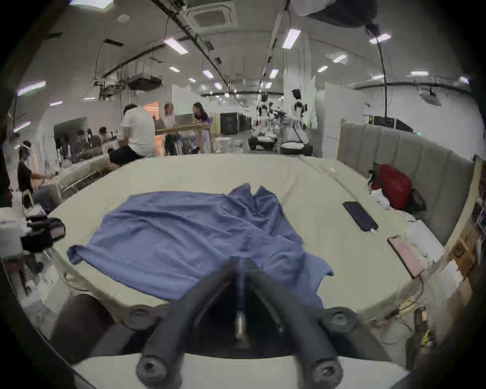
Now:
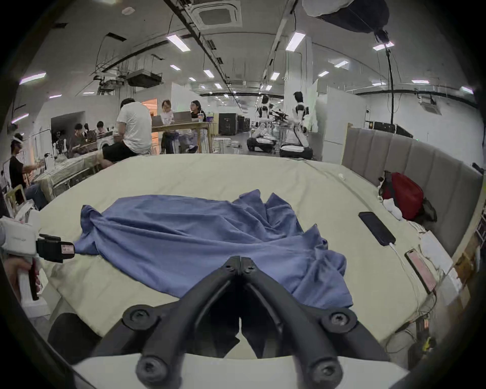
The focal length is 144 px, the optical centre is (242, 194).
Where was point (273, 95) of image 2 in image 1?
[273, 92]
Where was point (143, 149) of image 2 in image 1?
[148, 152]
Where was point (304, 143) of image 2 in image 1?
[304, 140]
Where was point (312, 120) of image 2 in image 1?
[311, 117]
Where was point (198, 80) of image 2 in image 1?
[198, 80]
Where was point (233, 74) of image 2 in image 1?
[232, 73]
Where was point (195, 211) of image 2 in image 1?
[196, 202]
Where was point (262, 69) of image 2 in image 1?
[261, 67]
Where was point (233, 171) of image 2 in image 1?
[230, 169]
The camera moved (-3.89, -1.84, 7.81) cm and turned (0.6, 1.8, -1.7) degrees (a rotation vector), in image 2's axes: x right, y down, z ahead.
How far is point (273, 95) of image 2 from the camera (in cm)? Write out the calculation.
In image 1: (273, 92)
Lens distortion: too large to triangulate
Depth by eye ≈ 659.0 cm
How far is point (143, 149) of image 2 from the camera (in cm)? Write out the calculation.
In image 1: (148, 152)
Lens distortion: too large to triangulate
Depth by eye ≈ 140.4 cm
